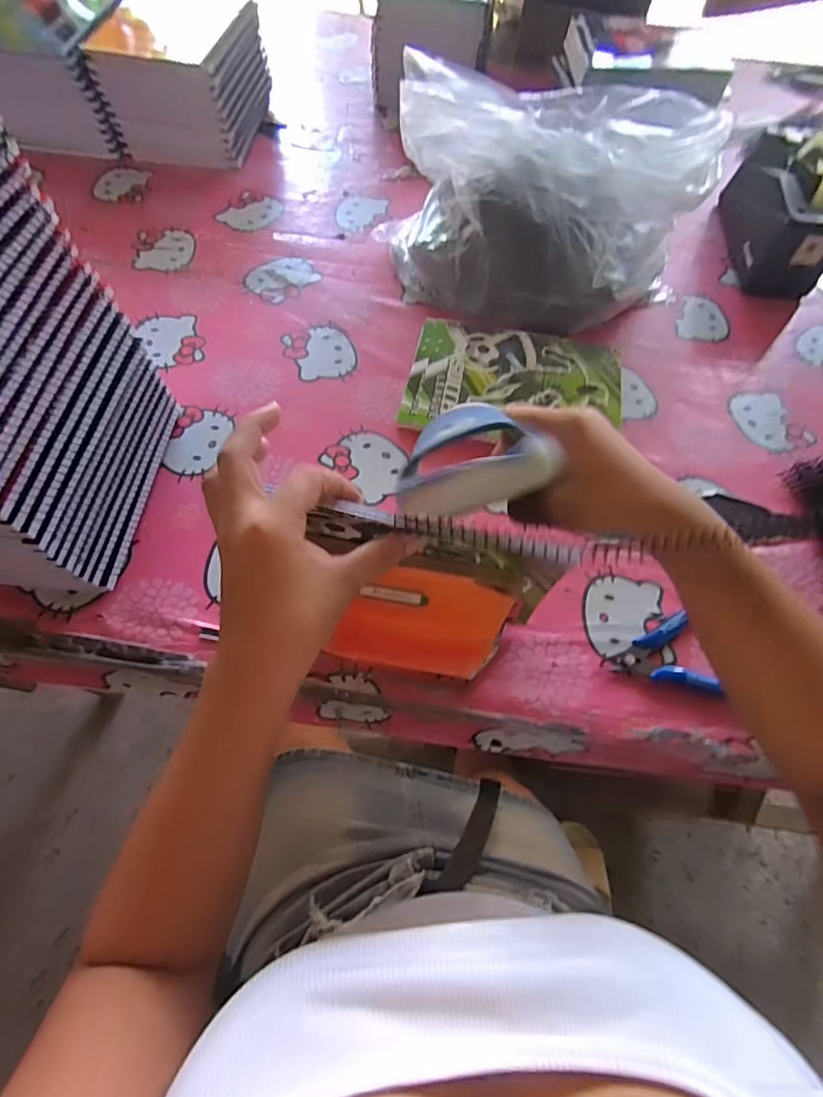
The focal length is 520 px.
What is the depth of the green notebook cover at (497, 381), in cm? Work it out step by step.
Opposite edges: (407, 376), (621, 369)
Actual span ≈ 21.9 cm
Span in pixels = √((621 - 407)² + (376 - 369)²) = 214 px
Distance from the camera = focal length · actual span / span in pixels = 520 · 21.9 / 214 = 53.2 cm
